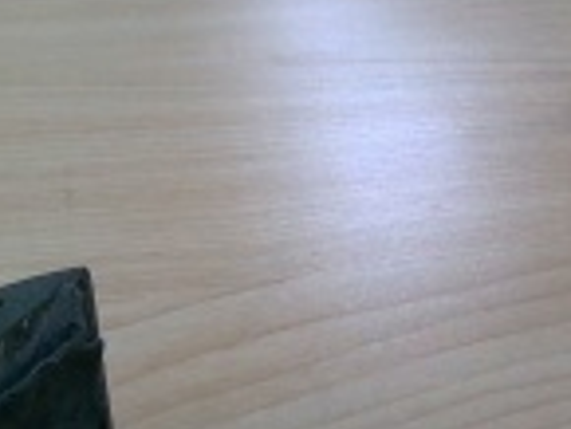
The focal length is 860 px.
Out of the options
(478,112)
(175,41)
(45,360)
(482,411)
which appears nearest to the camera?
(45,360)

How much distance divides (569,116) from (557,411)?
0.109 metres

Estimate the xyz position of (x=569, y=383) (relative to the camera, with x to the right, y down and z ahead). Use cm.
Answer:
(5.5, 3.3, 15.7)

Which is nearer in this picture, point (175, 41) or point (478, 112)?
point (478, 112)

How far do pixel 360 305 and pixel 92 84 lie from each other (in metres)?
0.110

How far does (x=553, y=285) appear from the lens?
0.589 ft

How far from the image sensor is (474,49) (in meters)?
0.264

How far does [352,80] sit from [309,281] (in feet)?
0.282

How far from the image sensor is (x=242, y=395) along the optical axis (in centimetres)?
15.8

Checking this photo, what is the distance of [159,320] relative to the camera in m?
0.174

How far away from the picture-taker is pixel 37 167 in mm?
216

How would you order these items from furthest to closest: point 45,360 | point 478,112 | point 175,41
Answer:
point 175,41, point 478,112, point 45,360

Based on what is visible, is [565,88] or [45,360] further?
[565,88]

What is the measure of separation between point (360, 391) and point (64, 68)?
0.457ft

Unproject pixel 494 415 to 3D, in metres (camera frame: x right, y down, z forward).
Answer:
(0.038, 0.037, 0.152)

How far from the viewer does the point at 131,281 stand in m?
0.183

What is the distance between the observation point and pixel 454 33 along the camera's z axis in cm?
27.3

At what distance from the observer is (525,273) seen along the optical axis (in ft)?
0.597

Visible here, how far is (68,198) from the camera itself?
8.12 inches

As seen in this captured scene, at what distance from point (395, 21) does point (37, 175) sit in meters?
0.126

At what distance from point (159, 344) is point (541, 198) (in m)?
0.097

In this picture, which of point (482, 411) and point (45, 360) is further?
point (482, 411)

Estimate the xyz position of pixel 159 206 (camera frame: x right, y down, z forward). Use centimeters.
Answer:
(-2.7, -0.1, 20.3)
